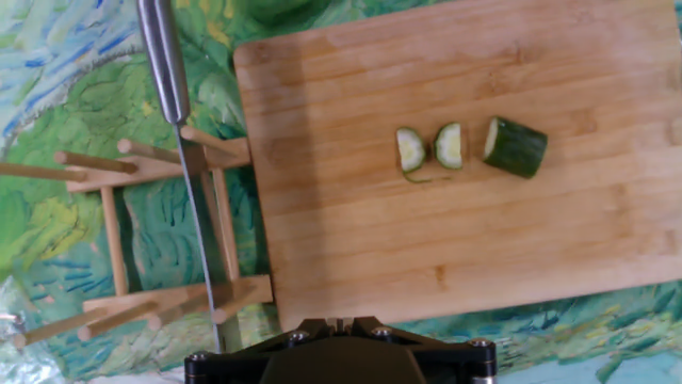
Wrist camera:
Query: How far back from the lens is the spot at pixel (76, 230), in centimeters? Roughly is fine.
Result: 41 cm
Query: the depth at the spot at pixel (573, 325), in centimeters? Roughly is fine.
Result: 38 cm
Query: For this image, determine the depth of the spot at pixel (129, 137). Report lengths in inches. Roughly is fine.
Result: 16 in
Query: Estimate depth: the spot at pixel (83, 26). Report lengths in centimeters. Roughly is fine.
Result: 41 cm
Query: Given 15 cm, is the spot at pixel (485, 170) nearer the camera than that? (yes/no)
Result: No
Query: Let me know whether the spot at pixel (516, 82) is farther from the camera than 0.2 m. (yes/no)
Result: Yes
